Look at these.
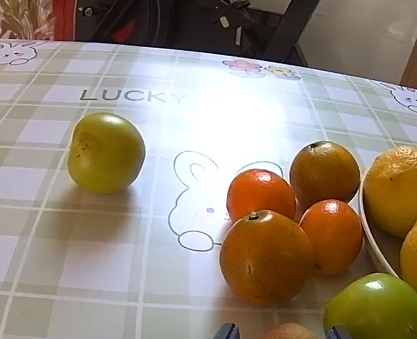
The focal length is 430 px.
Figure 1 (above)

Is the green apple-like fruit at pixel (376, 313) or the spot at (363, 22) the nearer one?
the green apple-like fruit at pixel (376, 313)
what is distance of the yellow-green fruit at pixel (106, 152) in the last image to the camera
22.5 centimeters
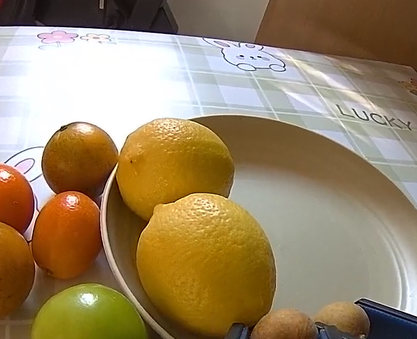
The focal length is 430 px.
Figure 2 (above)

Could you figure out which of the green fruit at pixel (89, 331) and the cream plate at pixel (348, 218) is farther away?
the cream plate
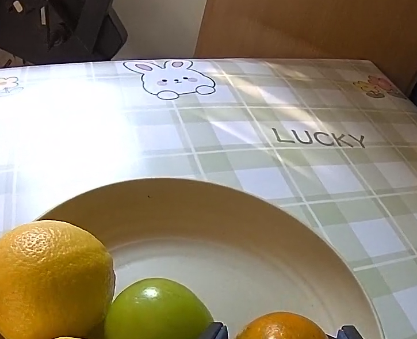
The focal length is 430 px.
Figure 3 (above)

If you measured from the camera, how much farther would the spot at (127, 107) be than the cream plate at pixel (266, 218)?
10.6 centimeters
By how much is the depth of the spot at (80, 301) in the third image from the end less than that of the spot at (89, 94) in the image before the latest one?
13.6 centimeters
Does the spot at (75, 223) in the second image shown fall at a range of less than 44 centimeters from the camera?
yes
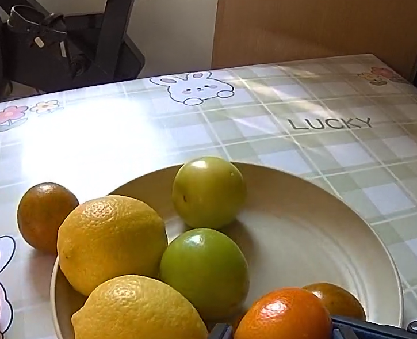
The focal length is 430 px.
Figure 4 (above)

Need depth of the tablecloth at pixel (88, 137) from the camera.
37.0 centimeters
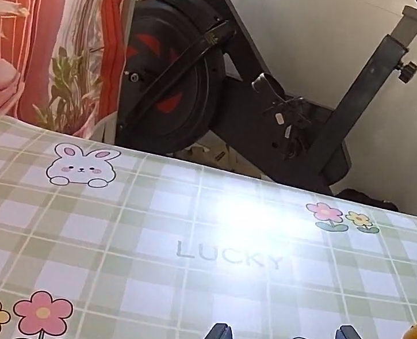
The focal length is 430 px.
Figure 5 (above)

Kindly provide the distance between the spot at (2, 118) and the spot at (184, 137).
78.1 centimeters
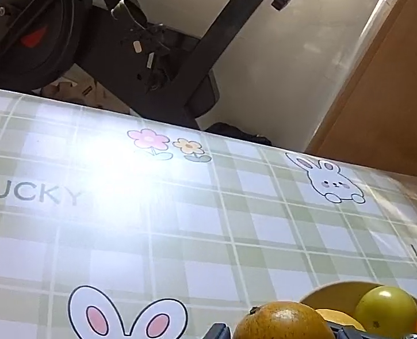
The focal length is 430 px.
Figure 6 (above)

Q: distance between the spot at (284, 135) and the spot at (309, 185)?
97.0 centimeters
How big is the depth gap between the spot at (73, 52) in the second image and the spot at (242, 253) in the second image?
21.2 centimeters
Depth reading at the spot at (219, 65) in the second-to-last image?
112.3 centimeters
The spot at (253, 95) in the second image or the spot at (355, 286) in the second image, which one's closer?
the spot at (355, 286) in the second image
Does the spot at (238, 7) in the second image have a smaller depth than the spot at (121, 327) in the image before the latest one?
no
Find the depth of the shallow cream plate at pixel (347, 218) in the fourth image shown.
26.6 centimeters
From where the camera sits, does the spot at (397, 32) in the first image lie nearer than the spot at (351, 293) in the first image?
no
